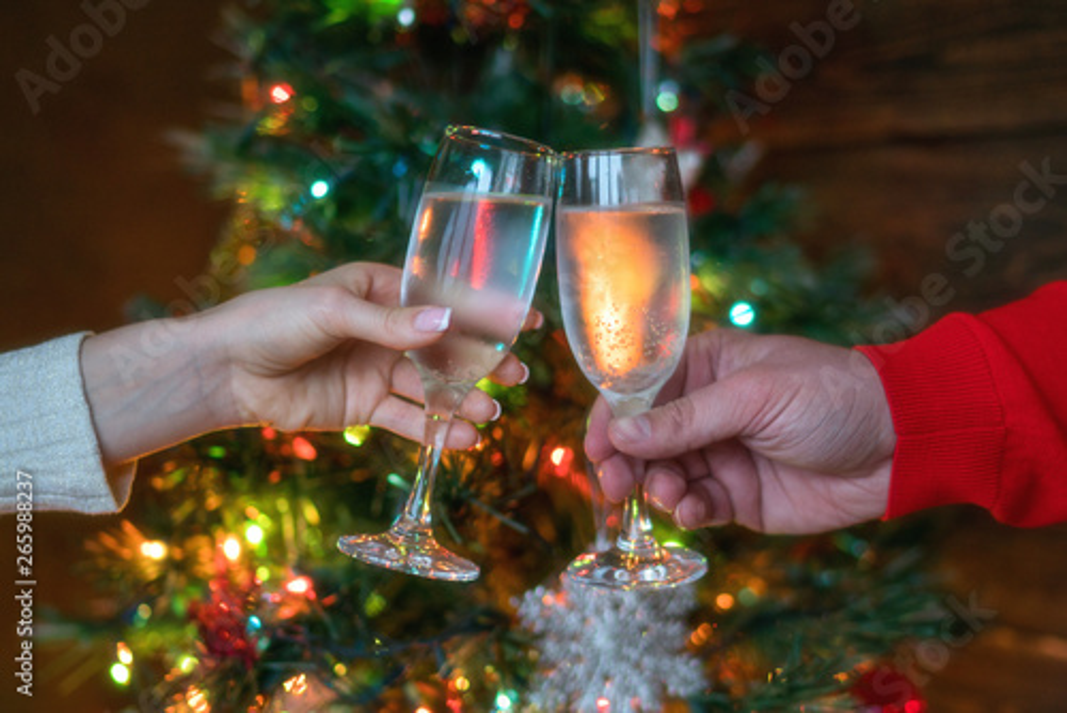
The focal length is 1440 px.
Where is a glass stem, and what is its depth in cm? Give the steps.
Pixel: (636, 500)
Edges: (630, 395), (639, 556)
Span in the image = √((639 − 630)² + (556 − 395)²) = 161 px
Real span ≈ 7.3 cm
Depth = focal length × real span ÷ span in the image = 1440 × 7.3 ÷ 161 = 65.3 cm
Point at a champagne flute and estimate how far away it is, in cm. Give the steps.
Pixel: (483, 302)
Edges: (406, 571), (504, 135)
Span in the image = √((504 − 406)² + (571 − 135)²) = 447 px
Real span ≈ 19.4 cm
Depth = focal length × real span ÷ span in the image = 1440 × 19.4 ÷ 447 = 62.5 cm
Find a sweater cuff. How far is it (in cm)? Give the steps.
Pixel: (942, 417)
Edges: (935, 325), (948, 502)
Span in the image = √((948 − 935)² + (502 − 325)²) = 177 px
Real span ≈ 8.7 cm
Depth = focal length × real span ÷ span in the image = 1440 × 8.7 ÷ 177 = 70.8 cm
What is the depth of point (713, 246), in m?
0.794
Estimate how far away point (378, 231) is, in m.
0.778
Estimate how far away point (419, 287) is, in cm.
63.2
